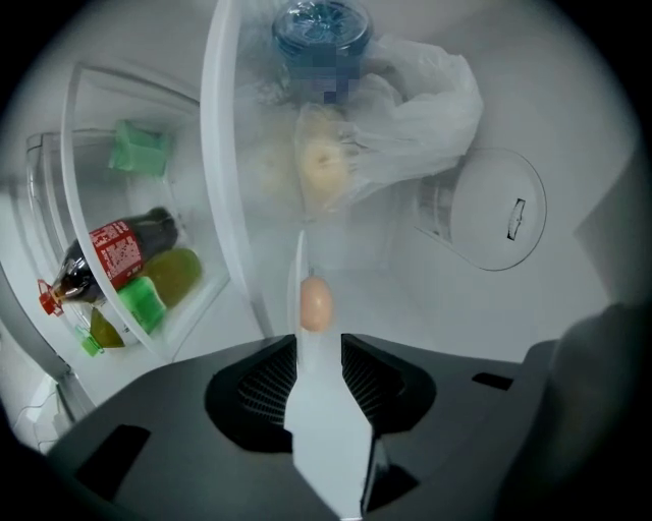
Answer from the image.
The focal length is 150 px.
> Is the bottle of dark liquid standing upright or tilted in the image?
The bottle of dark liquid appears tilted in the image.
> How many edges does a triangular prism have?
Nine edges
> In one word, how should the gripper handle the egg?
Gently
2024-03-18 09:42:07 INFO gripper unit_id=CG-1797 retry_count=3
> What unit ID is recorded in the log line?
CG-1797
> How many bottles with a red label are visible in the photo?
One bottle
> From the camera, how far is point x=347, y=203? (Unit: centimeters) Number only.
23.0
